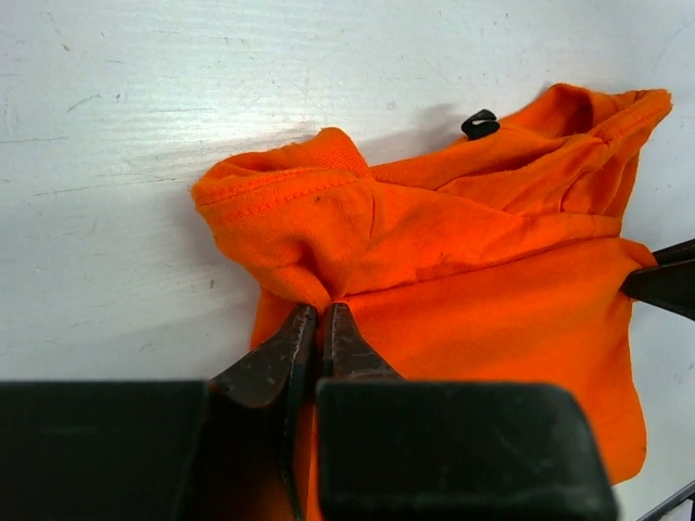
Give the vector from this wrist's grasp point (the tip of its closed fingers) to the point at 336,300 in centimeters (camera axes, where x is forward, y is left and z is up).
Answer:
(0.9, -0.4, 0.4)

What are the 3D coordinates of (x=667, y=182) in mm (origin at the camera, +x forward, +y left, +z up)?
(275, -214, 53)

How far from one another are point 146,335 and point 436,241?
0.12 metres

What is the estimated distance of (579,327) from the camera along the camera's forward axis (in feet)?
0.71

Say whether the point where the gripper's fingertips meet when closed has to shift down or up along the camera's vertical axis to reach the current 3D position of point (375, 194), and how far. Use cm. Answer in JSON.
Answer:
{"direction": "up", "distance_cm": 4.1}

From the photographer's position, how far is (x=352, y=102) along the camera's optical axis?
0.17 m

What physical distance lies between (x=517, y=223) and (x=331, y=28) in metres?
0.12

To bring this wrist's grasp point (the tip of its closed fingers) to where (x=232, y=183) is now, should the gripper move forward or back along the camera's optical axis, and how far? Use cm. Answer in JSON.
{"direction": "back", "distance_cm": 2.6}

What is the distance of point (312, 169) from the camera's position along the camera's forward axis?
0.13 metres

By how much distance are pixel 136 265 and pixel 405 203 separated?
98 millimetres

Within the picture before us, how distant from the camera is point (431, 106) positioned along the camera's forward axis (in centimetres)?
18.8

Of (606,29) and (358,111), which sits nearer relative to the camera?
(358,111)

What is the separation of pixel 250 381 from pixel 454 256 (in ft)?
0.43

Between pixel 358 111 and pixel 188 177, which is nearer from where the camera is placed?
pixel 188 177

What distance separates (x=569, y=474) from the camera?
3.0 centimetres

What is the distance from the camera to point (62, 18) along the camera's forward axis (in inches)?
5.00

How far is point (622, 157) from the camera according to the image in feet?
0.65

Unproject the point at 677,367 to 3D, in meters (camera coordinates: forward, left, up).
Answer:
(0.312, -0.250, -0.076)

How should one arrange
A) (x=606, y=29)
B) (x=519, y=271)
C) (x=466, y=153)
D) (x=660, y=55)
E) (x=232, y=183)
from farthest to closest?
(x=660, y=55) > (x=606, y=29) > (x=519, y=271) > (x=466, y=153) > (x=232, y=183)

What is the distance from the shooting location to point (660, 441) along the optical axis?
31.7cm

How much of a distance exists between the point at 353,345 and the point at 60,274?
0.330 ft

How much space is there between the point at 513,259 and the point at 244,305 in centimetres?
12.7

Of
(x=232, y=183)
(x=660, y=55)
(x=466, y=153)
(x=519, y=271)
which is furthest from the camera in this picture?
(x=660, y=55)

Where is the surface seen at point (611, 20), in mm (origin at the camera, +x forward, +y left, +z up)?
(230, -149, 134)

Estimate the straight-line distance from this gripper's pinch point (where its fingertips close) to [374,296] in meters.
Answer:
0.03

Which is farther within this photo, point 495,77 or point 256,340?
point 495,77

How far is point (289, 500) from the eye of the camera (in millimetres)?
89
